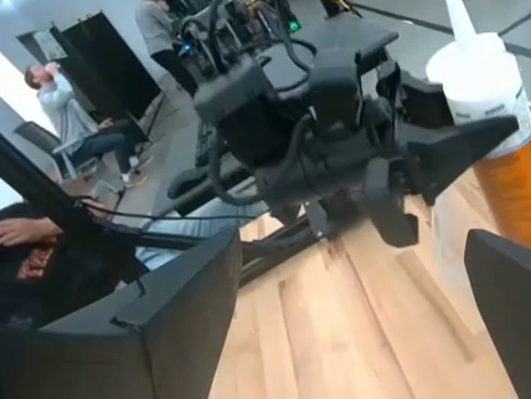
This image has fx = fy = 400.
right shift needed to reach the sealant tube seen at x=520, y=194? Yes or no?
Yes
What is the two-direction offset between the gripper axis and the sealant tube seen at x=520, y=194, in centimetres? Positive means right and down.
(15.2, 7.1)
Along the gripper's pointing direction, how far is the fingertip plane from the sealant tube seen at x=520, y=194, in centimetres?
20.2
